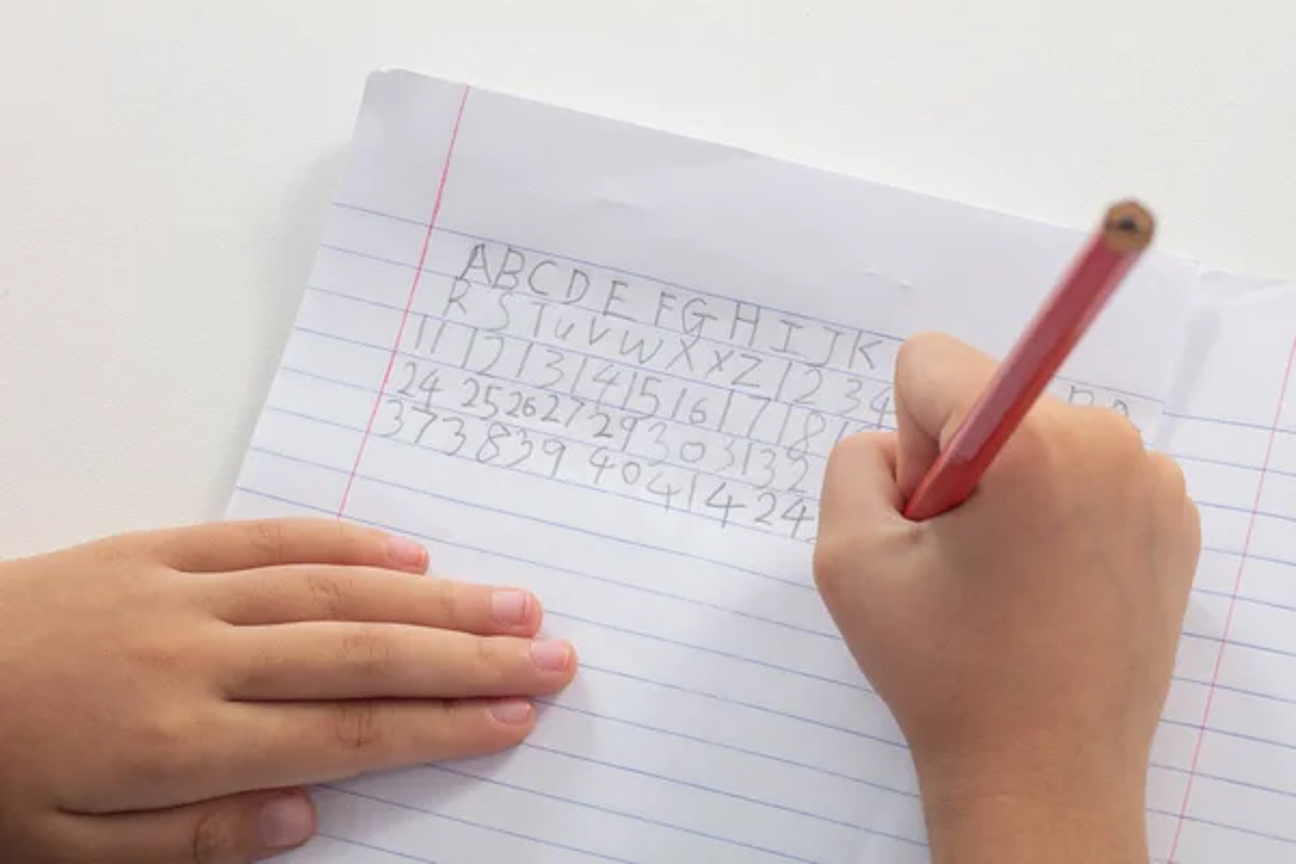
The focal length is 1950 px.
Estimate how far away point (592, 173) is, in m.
0.406
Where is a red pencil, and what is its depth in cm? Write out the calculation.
Pixel: (1035, 359)
Opposite edges: (919, 519), (1143, 208)
Size in pixels = √((1143 − 919)² + (519 − 208)²) = 383 px
Actual size ≈ 5.9 cm
Distance from the camera = focal length × actual size / size in pixels = 1950 × 5.9 / 383 = 30.0 cm
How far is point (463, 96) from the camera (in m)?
0.408
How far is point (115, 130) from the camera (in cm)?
42.0
